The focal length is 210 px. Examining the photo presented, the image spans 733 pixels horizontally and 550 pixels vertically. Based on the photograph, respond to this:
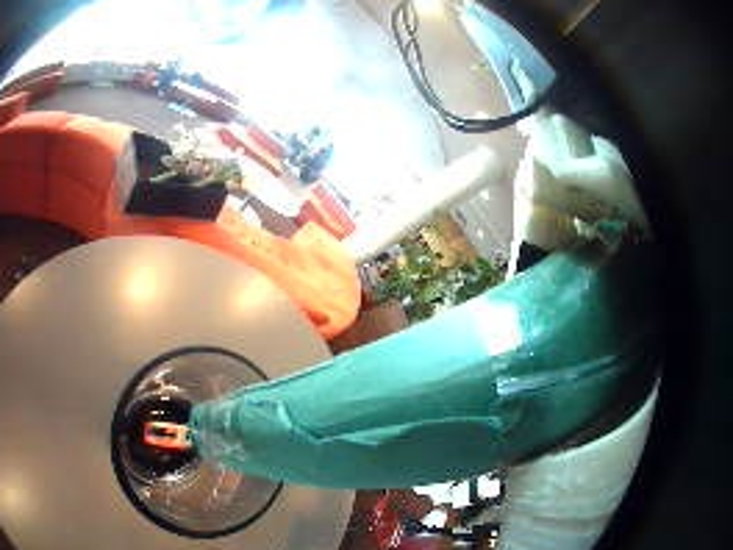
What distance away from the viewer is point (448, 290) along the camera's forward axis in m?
2.31

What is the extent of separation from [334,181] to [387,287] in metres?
2.79

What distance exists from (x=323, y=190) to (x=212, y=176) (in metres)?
3.05

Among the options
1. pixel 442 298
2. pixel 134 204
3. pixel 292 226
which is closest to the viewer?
pixel 134 204

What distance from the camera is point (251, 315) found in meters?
0.45

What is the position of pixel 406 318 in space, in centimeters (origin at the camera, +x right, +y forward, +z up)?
(115.4, 591.4, -115.6)

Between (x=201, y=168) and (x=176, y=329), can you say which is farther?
(x=201, y=168)

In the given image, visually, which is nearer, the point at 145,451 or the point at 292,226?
the point at 145,451

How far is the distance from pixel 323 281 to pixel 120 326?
1.64 m

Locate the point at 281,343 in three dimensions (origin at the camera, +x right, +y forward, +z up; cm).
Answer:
(-21.6, 49.2, -17.6)

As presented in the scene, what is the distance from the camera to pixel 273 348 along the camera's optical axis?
45.2 cm

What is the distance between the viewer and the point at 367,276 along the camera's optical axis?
157.42 inches

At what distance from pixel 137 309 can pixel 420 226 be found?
349.0 cm

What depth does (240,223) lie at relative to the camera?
121.0 centimetres

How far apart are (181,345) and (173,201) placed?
0.53 m

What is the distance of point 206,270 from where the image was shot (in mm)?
400

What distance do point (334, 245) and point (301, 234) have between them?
17.42 inches

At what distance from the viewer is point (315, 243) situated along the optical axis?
2168mm

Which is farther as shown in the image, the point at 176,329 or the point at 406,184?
the point at 406,184

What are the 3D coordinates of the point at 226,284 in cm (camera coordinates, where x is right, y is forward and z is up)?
(-33.6, 43.3, -1.0)

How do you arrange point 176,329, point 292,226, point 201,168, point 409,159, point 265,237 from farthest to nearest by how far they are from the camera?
point 409,159 > point 292,226 > point 265,237 > point 201,168 > point 176,329

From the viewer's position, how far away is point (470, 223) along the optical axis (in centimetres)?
584.0

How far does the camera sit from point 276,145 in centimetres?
301.0
